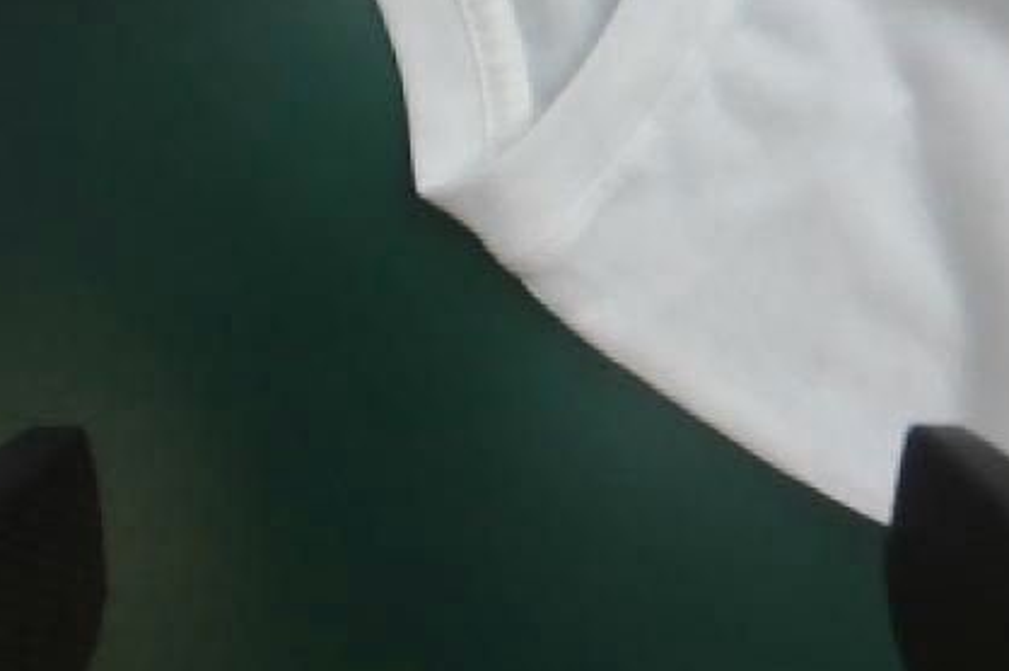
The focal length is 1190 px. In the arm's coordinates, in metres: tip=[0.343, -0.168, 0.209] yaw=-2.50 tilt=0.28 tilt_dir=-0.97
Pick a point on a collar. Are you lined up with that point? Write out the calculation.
Collar: at (587, 148)
Spot straight below the gripper: (493, 299)
Offset right in the image: about 0.021 m
Offset up in the image: about 0.031 m
Image right, in the arm's axes = (cos(yaw), sin(yaw)) = (cos(-2.50), sin(-2.50)) = (-0.801, -0.598)
Image up, in the arm's axes = (-sin(yaw), cos(yaw)) = (0.598, -0.801)
Move = offset right * image right + offset up * image up = 0.021 * (-0.801, -0.598) + 0.031 * (0.598, -0.801) = (0.002, -0.037) m
Goal = tip + move = (0.343, -0.168) + (0.002, -0.037) = (0.345, -0.205) m
Distance to move = sqrt(0.002^2 + (-0.037)^2) = 0.037 m
Lined up (within 0.02 m)? 0.037 >= 0.02, so no
